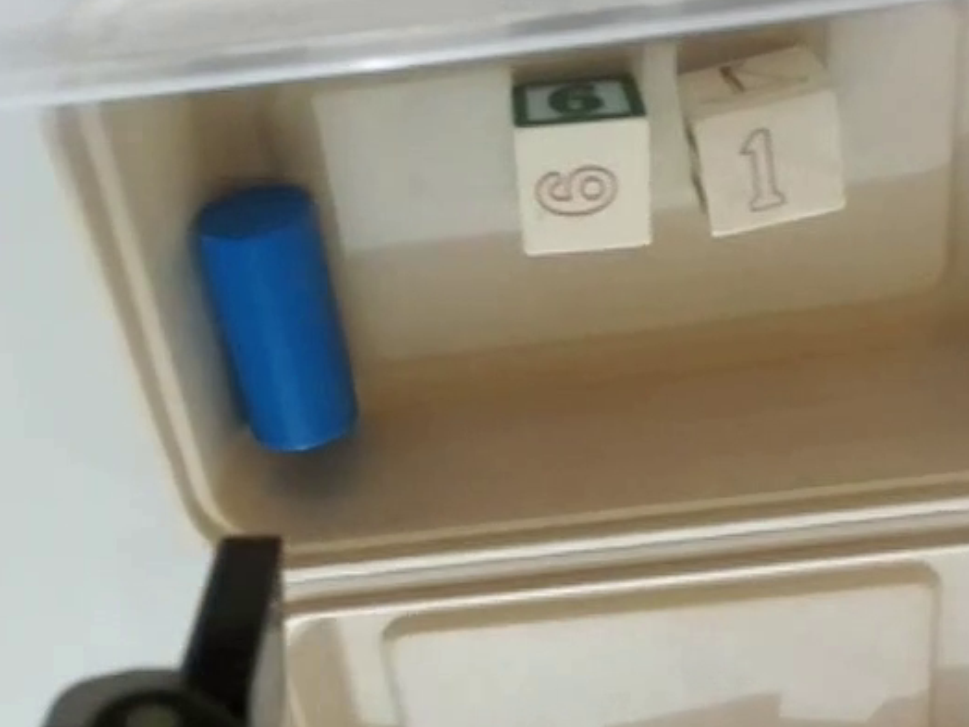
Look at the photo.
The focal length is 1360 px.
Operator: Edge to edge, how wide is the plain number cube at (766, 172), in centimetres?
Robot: 3.5
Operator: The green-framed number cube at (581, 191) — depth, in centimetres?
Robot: 33.3
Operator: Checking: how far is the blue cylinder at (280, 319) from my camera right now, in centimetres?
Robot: 33.9
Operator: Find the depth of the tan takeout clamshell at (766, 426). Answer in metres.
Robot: 0.363
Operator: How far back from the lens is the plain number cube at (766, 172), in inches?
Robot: 13.2
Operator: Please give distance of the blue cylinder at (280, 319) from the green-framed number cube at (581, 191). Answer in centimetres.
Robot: 8.1
